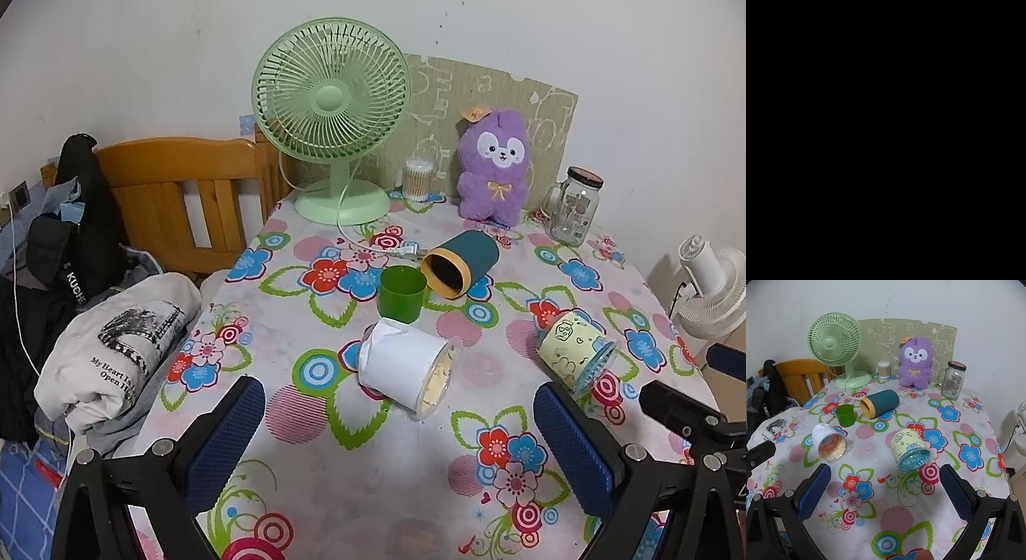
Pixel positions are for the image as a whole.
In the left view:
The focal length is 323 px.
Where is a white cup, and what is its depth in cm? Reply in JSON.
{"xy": [404, 367], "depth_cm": 24.5}
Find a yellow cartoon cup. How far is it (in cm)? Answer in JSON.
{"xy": [576, 350], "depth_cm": 27.7}
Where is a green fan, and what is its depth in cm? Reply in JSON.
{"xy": [333, 120], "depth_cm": 38.0}
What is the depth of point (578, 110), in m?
0.52
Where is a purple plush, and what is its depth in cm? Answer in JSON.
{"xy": [492, 167], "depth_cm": 52.9}
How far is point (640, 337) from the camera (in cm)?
37.6
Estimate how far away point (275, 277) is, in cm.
40.4
